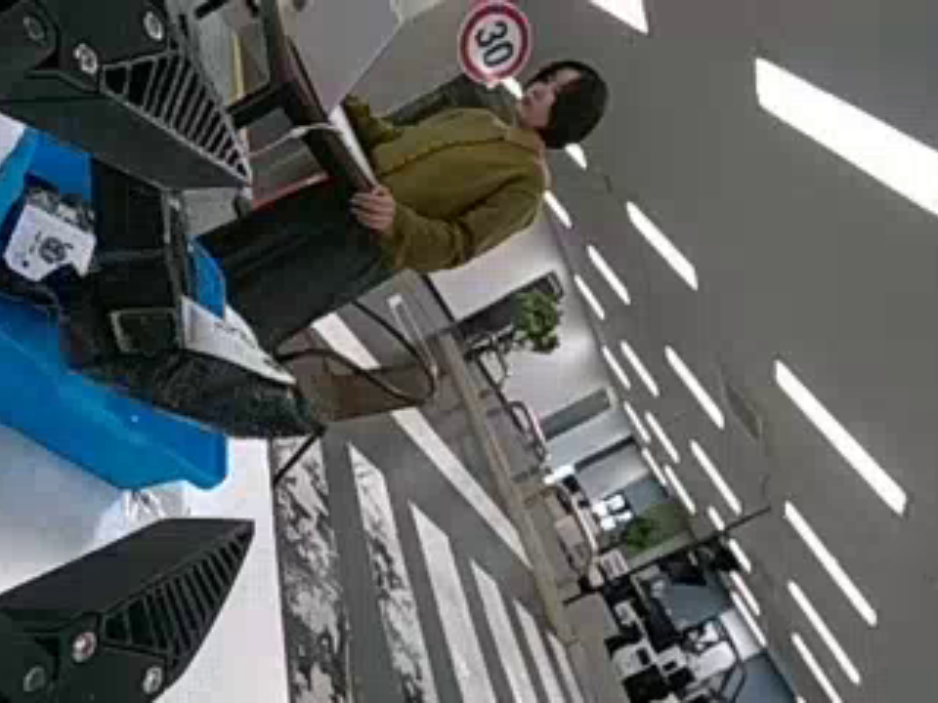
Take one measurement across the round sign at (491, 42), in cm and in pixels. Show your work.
Actual span: about 41.4 cm
Endpoints: (461, 42), (529, 42)
Apparent span = 529 - 461 = 68 px
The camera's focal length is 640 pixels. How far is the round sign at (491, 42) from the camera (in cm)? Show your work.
Distance from the camera = focal length * actual span / apparent span = 640 * 41.4 / 68 = 389.6 cm
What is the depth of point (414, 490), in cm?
422.8
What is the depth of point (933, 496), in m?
3.58
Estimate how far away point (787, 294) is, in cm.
403.6
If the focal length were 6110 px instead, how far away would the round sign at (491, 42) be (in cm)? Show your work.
Distance from the camera = focal length * actual span / apparent span = 6110 * 41.4 / 68 = 3719.9 cm
